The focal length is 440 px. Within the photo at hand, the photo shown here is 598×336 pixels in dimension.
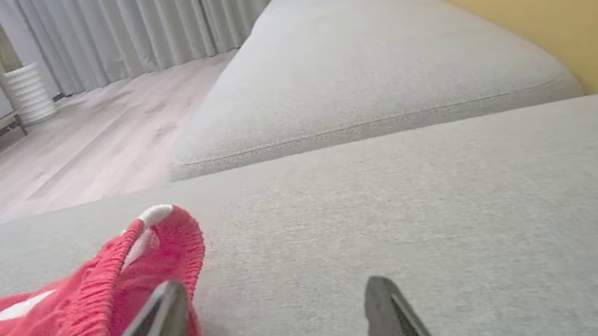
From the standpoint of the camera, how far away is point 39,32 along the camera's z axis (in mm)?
3739

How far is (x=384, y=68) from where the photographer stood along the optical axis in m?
0.66

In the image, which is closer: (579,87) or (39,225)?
(39,225)

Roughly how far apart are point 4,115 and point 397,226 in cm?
311.8

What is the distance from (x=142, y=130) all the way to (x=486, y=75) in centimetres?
188.7

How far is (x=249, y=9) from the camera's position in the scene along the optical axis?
3.62 m

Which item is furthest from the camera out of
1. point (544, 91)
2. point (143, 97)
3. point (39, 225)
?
point (143, 97)

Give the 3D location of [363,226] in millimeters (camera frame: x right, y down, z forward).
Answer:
(38, 35, 264)

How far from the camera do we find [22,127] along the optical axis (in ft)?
9.42

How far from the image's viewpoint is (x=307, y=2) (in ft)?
5.33

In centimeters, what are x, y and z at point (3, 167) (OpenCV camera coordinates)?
(-156.5, -1.3, 227.9)

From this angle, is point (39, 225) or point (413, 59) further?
point (413, 59)

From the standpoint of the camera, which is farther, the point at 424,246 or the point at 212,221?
the point at 212,221

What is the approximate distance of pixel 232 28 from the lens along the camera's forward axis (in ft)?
12.07

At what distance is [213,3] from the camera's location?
3.61 m

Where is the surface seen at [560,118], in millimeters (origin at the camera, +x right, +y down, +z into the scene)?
(197, -36, 359)

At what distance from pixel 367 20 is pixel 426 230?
821 mm

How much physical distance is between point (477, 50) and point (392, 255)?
0.51 metres

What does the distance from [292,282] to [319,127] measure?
374mm

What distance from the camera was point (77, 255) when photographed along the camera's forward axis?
31.5cm

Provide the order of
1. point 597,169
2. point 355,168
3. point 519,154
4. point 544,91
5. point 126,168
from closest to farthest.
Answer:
point 597,169 < point 519,154 < point 355,168 < point 544,91 < point 126,168

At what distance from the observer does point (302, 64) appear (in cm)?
77.5

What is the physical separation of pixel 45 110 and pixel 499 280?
140.15 inches
